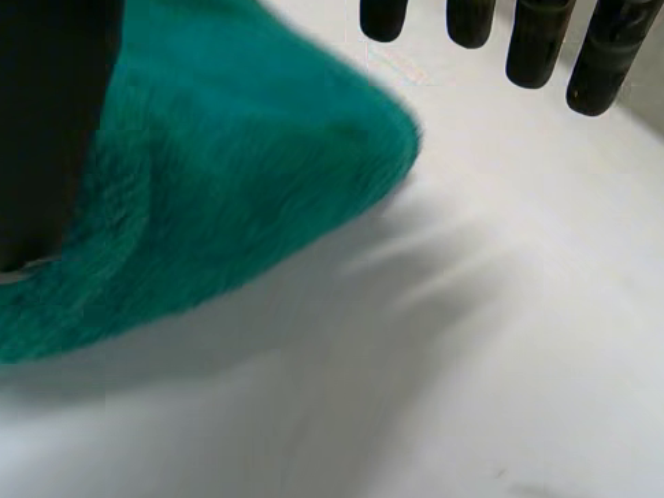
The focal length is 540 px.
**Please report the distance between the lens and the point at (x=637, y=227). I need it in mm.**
Approx. 301 mm

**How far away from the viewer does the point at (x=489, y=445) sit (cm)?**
Approx. 17.2 cm

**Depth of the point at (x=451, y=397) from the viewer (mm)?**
Approx. 180 mm

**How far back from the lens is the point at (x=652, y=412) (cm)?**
Approx. 20.5 cm

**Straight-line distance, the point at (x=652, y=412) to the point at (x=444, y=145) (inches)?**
Approx. 6.2 in

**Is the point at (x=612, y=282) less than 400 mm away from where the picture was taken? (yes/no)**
Yes

